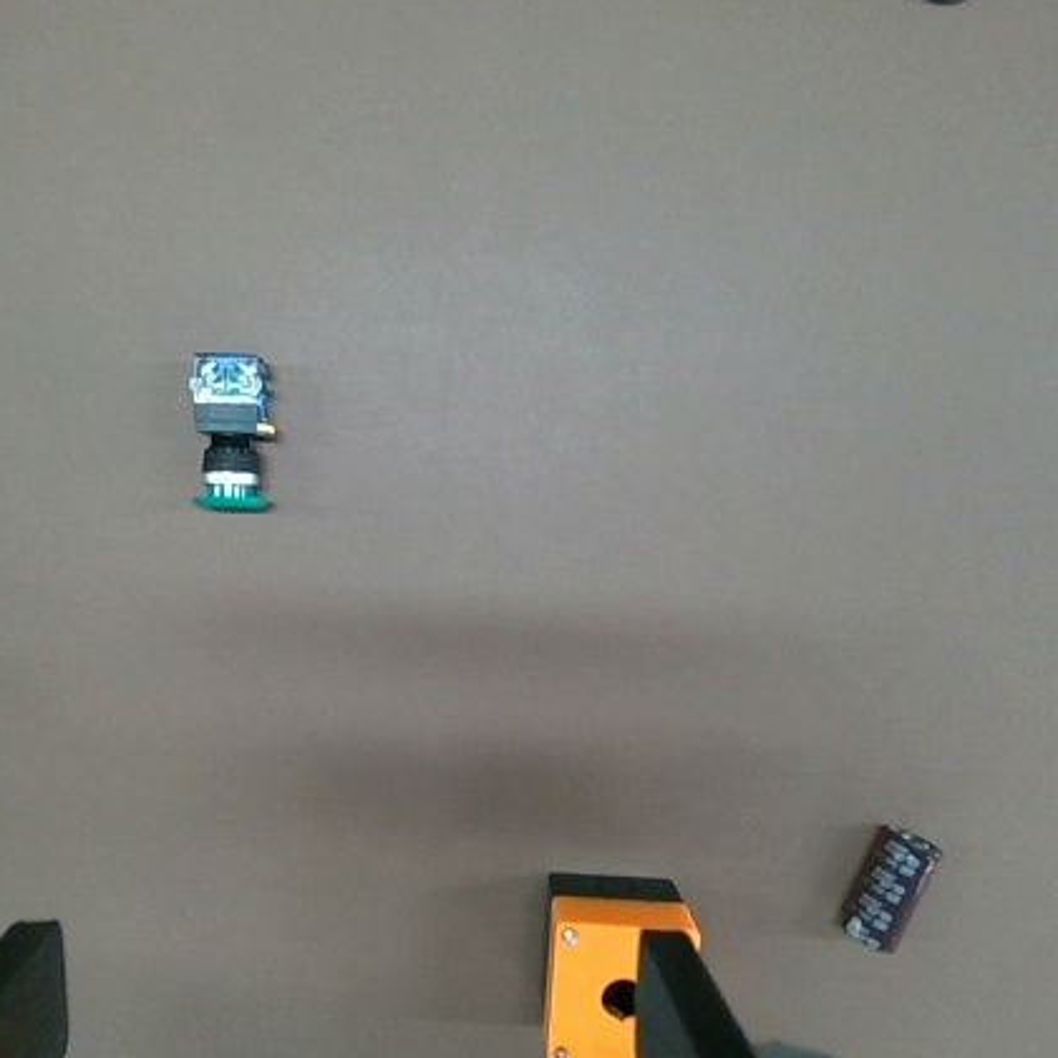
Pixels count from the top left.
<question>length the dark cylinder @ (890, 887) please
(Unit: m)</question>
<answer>0.065</answer>
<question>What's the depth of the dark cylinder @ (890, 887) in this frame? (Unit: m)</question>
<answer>0.512</answer>
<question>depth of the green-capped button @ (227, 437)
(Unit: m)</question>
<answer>0.499</answer>
